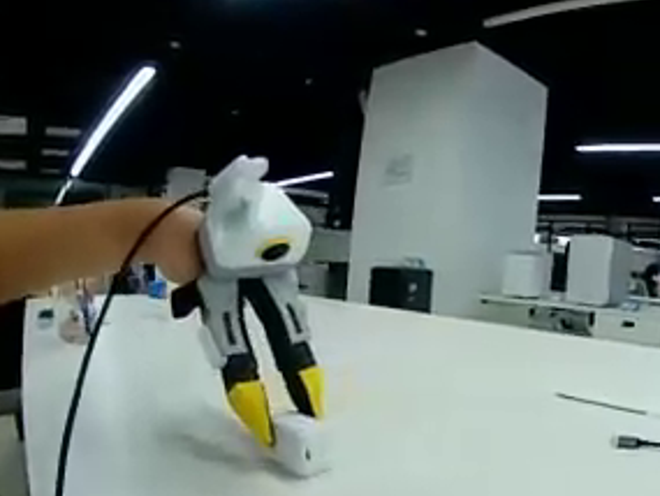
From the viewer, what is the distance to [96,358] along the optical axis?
0.684m

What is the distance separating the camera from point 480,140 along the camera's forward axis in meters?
3.372

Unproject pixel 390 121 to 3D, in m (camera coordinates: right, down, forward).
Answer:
(0.428, -1.002, 3.816)

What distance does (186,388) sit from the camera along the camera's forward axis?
555 millimetres

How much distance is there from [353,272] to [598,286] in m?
1.995

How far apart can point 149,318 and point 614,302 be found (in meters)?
2.364

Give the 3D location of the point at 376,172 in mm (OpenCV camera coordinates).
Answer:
(345, -591, 3855)

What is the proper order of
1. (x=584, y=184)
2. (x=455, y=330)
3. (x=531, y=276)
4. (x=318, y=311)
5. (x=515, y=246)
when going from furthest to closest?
(x=584, y=184)
(x=515, y=246)
(x=531, y=276)
(x=318, y=311)
(x=455, y=330)

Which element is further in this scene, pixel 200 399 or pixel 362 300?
pixel 362 300

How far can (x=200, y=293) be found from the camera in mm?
372

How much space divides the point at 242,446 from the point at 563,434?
302 millimetres

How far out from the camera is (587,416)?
462 millimetres

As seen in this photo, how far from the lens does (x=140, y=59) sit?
4.108 metres

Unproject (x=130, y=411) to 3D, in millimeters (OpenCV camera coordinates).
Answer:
(-215, 147, 453)

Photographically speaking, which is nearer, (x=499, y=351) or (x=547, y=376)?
(x=547, y=376)

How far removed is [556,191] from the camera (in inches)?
206.98

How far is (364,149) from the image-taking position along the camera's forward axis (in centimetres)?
399.8

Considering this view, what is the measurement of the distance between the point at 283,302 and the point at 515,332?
36.99 inches

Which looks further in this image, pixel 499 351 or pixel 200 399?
pixel 499 351

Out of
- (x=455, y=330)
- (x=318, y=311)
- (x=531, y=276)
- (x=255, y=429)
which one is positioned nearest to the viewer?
(x=255, y=429)

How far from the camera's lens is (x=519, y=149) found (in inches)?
143.17

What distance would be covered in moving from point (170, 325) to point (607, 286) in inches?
88.16

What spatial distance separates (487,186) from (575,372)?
291.2 centimetres
